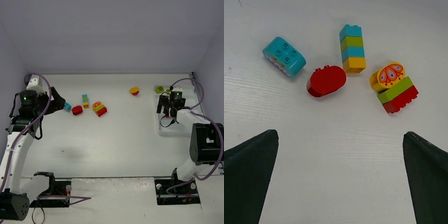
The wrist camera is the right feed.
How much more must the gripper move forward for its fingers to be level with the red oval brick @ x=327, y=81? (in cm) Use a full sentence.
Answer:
Counting only the direction the gripper points, the red oval brick @ x=327, y=81 is ahead of the jaw tips by 19.1 centimeters.
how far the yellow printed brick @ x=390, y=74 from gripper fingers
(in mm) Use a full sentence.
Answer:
The gap from the gripper tips to the yellow printed brick @ x=390, y=74 is around 296 millimeters.
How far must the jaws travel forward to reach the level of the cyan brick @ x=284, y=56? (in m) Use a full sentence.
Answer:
Counting only the direction the gripper points, the cyan brick @ x=284, y=56 is ahead of the jaw tips by 0.203 meters.
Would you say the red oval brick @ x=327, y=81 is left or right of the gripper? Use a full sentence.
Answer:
To bring the tool in line with the red oval brick @ x=327, y=81, nudge it left.
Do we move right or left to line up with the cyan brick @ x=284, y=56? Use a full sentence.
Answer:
For alignment with the cyan brick @ x=284, y=56, the direction of travel is left.
